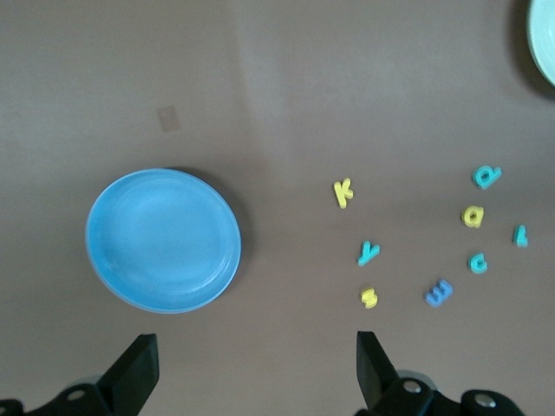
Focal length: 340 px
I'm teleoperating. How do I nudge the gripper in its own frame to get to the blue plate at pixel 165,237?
Your fingertips get to the blue plate at pixel 165,237 if you move the hand 14.4 centimetres left, 0.2 centimetres up and 28.6 centimetres forward.
